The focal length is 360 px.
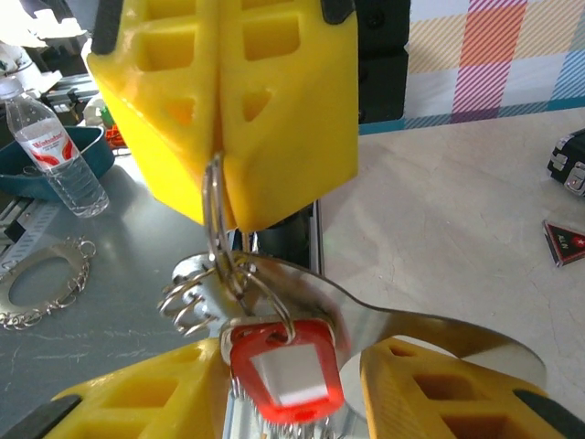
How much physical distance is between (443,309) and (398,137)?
0.346 meters

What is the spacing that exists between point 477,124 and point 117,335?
2.125 ft

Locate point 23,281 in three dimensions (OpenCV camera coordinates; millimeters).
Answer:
(-389, 89, 522)

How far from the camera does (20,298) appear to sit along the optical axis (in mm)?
498

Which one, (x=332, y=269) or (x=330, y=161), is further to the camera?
(x=332, y=269)

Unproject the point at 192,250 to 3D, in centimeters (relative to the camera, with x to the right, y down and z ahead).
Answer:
(-13.8, 4.2, 51.7)

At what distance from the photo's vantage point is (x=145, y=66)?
66 millimetres

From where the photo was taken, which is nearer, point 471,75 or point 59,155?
point 59,155

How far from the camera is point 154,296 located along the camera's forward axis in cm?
46.6

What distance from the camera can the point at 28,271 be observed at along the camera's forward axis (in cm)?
53.7

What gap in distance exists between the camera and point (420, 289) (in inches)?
16.17

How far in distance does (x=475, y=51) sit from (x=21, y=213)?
0.857 metres

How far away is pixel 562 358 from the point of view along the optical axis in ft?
1.095

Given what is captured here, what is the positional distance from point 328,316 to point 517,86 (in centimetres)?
74.7

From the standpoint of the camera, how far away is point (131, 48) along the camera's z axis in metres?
0.065

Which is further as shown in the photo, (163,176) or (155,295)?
(155,295)

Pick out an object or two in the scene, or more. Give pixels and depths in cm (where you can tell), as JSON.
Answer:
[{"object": "teal bowl", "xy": [98, 152], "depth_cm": 66.3}, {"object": "keyring", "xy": [403, 324]}, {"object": "key", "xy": [285, 366], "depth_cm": 8.2}, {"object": "water bottle", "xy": [55, 155]}]

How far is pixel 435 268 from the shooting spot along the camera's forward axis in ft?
1.403
